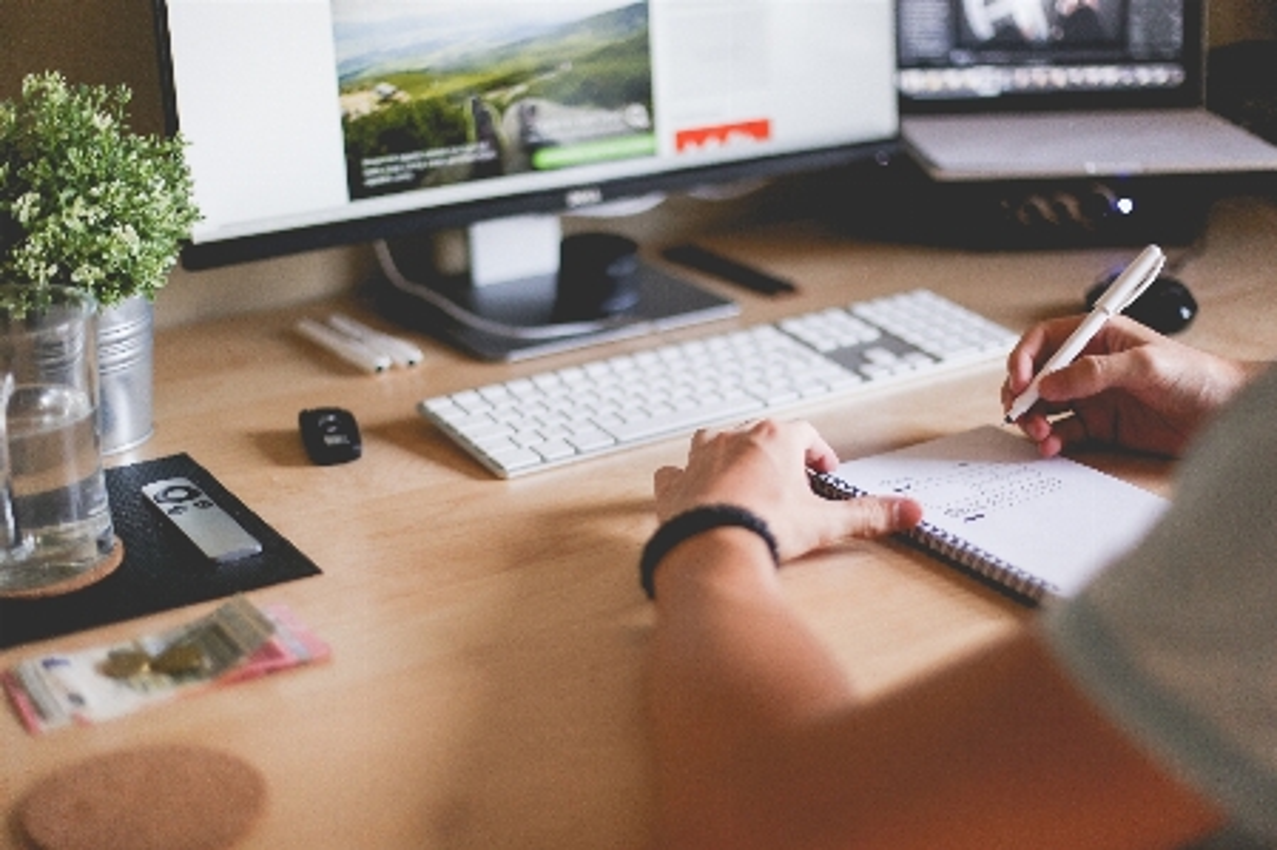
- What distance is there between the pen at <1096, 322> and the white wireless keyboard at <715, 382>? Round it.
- Roughly 0.2 metres.
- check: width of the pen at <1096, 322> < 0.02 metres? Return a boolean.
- True
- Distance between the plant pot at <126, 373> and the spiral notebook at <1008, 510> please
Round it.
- Roughly 0.5 metres.
